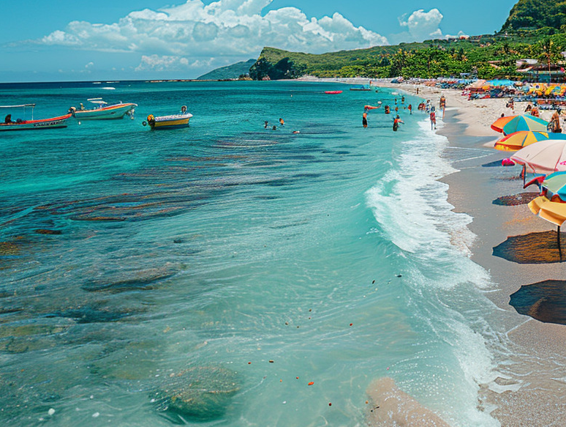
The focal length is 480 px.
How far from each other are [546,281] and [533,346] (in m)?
2.68

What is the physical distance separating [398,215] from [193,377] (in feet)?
30.2

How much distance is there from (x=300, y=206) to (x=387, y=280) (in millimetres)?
7519

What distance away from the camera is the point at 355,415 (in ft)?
21.5

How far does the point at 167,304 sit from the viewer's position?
34.1ft

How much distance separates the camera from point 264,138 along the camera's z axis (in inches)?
1606

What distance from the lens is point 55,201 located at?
71.3ft

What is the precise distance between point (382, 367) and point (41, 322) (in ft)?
22.4

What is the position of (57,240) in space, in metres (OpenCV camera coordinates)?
(-6.84, 0.83, 15.67)

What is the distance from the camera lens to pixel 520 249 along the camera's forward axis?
11.4 metres

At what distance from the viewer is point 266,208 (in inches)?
692

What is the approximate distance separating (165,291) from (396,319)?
5140mm

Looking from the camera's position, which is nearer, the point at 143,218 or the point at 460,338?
the point at 460,338

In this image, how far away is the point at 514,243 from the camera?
11785 millimetres

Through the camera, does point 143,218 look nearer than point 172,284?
No

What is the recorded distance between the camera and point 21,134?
53675 millimetres

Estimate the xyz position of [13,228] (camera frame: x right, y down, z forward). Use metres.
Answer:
(-9.03, 0.52, 17.47)

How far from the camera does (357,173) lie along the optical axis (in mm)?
23298

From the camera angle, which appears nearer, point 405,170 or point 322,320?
point 322,320

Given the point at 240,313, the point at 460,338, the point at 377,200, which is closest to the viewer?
the point at 460,338

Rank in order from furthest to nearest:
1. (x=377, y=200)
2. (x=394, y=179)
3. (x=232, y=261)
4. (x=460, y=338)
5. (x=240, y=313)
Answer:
(x=394, y=179)
(x=377, y=200)
(x=232, y=261)
(x=240, y=313)
(x=460, y=338)

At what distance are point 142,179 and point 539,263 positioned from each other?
19938 mm

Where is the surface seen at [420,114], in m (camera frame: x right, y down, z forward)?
(16.32, -11.63, 55.69)
